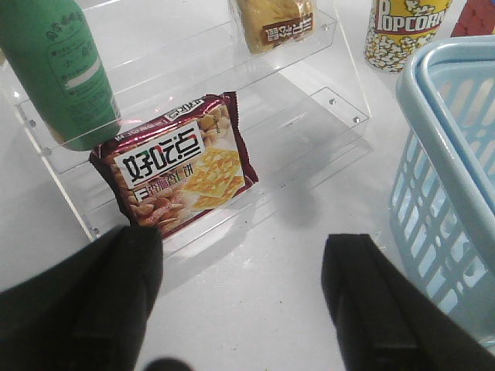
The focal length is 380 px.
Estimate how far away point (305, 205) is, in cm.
43.6
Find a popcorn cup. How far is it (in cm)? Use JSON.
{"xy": [403, 25], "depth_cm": 51.6}
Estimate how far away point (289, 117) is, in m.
0.530
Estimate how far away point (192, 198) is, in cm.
38.7
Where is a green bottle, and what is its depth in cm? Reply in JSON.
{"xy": [47, 42], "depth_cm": 27.3}
